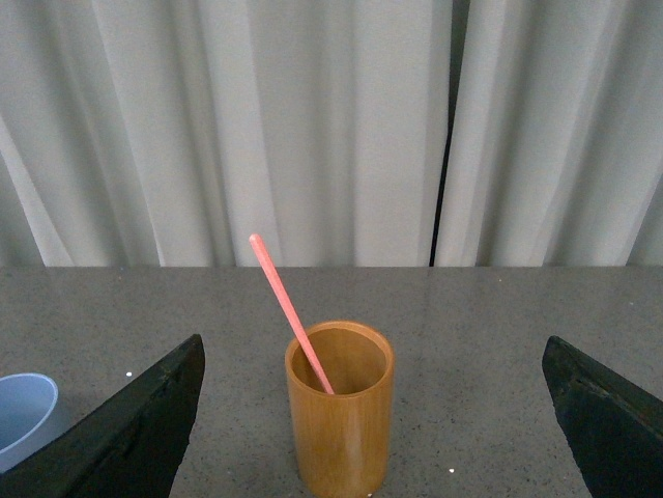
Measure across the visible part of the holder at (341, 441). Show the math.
Actual size: about 7.5 cm
Edges: (290, 409), (391, 409)
Size in the image = 391 - 290 = 101 px
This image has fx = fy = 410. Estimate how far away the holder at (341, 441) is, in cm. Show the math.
Depth = focal length * actual size / size in the image = 410 * 7.5 / 101 = 30.4 cm
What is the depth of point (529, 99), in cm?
56.0
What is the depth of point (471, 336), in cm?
52.0
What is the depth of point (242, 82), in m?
0.52
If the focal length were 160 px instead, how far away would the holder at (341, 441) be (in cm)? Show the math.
Depth = focal length * actual size / size in the image = 160 * 7.5 / 101 = 11.9 cm
